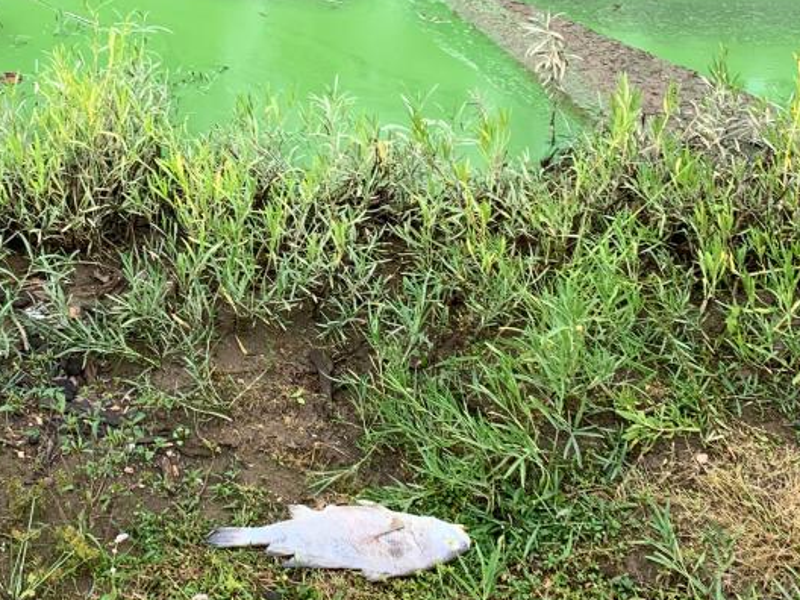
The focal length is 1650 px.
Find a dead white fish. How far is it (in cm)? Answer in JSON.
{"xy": [355, 538], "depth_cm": 181.8}
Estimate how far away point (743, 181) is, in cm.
230.9
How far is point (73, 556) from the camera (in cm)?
180.3
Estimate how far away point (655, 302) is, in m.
2.174
